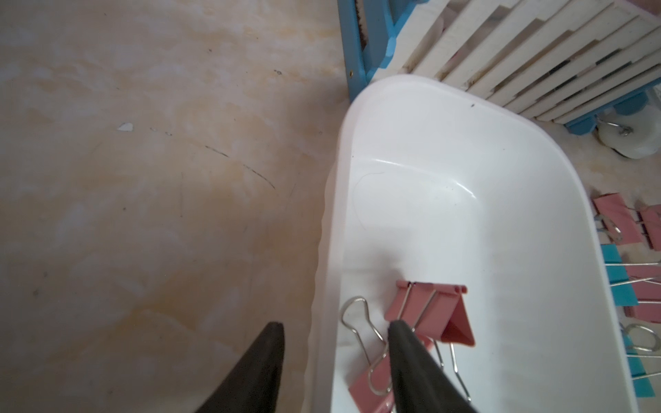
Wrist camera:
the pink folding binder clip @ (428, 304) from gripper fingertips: 5.6 cm
